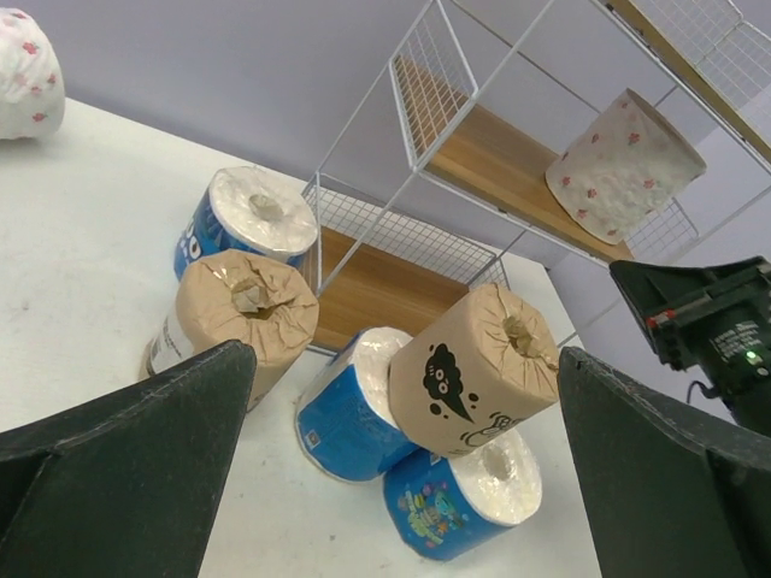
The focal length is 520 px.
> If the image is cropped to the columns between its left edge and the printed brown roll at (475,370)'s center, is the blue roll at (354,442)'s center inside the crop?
Yes
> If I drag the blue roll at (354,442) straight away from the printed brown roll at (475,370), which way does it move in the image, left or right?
Left
